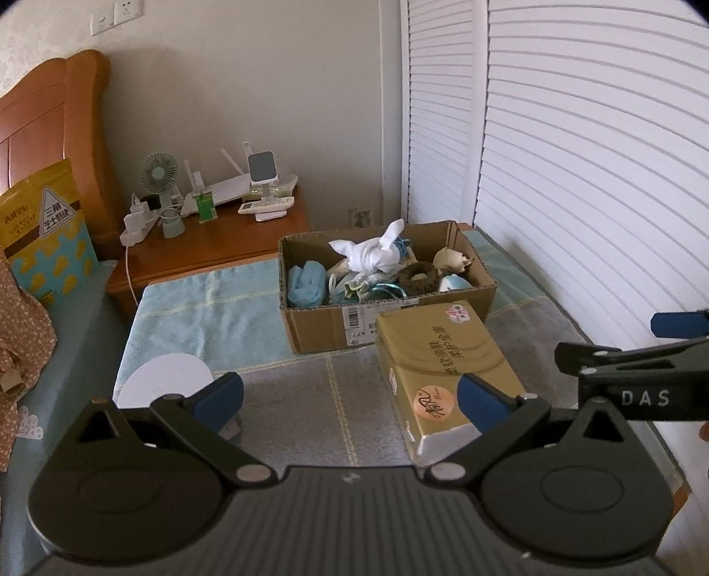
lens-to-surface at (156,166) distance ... 63.3 cm.
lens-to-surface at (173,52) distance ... 62.1 cm.
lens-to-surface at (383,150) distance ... 96.2 cm.
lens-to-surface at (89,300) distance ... 57.7 cm.
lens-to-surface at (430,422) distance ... 21.6 cm.
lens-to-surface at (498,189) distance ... 49.2 cm.
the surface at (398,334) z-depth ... 28.5 cm.
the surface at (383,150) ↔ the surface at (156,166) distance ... 66.5 cm.
